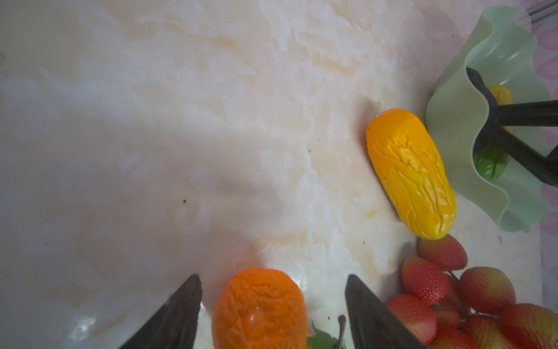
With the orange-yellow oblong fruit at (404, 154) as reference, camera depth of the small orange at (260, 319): closer.
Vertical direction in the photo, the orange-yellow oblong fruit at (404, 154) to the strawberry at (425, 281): down.
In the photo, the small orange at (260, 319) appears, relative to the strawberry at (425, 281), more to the left.
